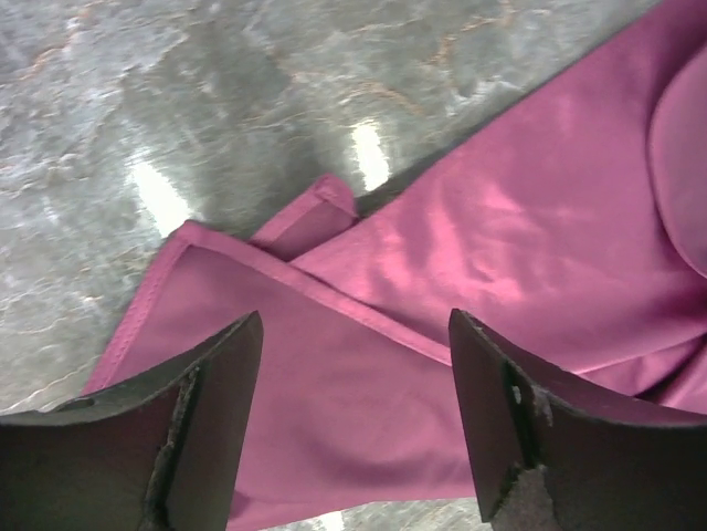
Does the spot at pixel (x=137, y=383) appear closer to the camera than the spot at pixel (x=229, y=217) in this picture? Return a boolean. Answer: true
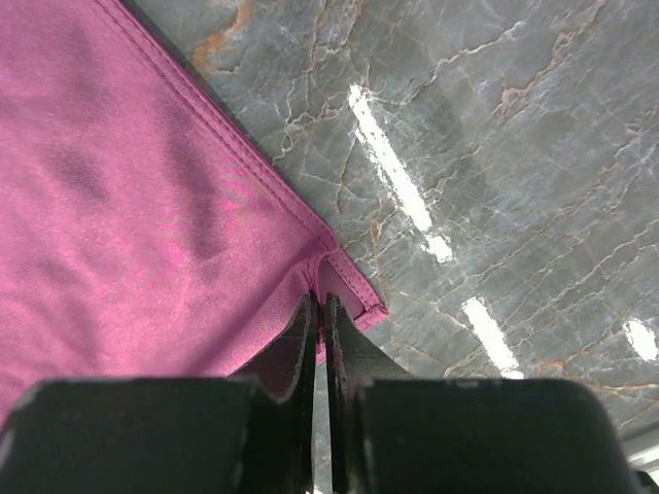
Does the spot at pixel (x=25, y=343) appear closer to the camera than the spot at pixel (x=283, y=175) in this picture? Return a boolean. Answer: false
